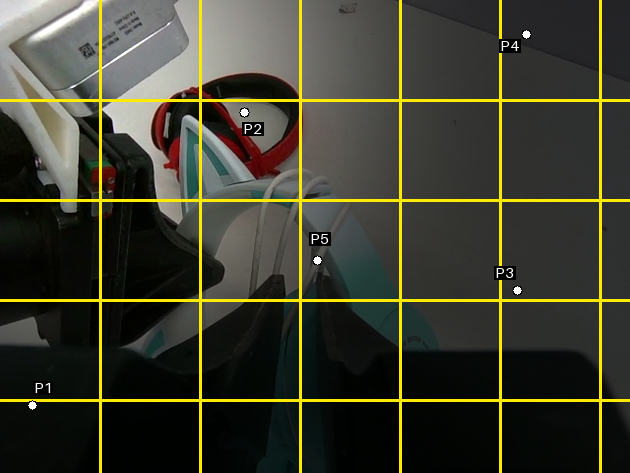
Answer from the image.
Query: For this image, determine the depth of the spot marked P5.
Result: 15.0 cm
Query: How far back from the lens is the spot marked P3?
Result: 39.5 cm
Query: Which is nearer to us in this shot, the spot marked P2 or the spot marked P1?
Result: the spot marked P1
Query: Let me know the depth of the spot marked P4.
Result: 52.1 cm
